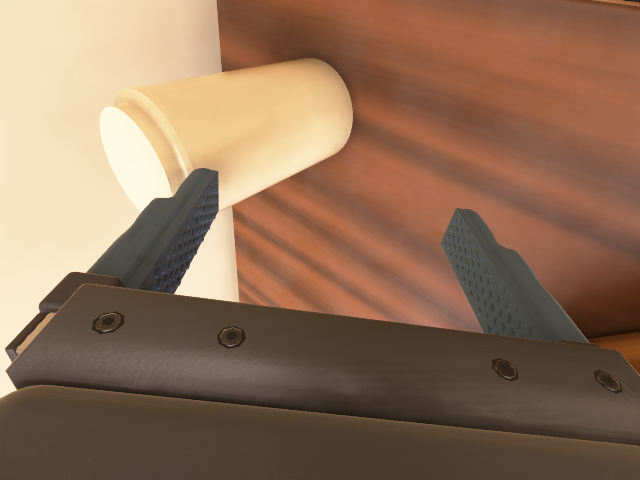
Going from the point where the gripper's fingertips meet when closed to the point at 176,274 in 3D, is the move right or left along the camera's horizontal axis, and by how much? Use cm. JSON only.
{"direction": "left", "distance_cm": 5.3}

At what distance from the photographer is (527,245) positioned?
20.5cm

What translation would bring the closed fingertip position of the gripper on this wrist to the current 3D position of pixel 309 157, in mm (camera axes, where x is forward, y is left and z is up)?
(69, 14, 40)

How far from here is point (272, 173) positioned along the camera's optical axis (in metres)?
0.20

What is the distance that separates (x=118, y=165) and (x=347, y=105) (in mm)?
145

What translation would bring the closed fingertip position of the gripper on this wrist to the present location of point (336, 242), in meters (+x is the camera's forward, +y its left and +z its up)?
(0.157, -0.008, -0.016)

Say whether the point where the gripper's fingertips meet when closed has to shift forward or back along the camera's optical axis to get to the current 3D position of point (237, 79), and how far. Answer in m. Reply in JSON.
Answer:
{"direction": "forward", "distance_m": 0.030}

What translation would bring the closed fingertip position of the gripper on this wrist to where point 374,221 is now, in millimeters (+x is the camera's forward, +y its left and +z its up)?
(118, -36, 1)

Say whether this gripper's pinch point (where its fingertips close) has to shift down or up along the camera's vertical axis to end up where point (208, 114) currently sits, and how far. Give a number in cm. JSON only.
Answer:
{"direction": "up", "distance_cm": 4.5}

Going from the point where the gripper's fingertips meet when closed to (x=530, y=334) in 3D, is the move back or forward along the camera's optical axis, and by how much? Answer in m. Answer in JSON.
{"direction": "back", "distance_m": 0.057}

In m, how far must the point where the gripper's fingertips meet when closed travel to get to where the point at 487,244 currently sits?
0.06

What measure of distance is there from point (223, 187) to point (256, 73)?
7.3cm

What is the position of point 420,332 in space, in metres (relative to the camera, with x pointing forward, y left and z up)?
(0.067, -0.020, -0.018)

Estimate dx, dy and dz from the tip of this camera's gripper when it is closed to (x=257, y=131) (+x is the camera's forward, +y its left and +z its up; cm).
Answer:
(2.5, 4.0, 4.3)

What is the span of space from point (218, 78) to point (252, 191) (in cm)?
6.1

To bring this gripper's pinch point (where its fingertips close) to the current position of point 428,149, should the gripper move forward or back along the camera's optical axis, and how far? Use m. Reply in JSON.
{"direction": "forward", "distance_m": 0.064}

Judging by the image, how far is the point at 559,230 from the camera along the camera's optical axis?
190 millimetres

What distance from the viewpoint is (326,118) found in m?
0.22

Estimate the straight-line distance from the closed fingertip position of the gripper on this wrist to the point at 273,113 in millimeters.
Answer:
72

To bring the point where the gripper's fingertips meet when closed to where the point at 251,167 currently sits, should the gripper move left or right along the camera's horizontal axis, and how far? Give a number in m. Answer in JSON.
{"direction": "left", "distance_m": 0.044}
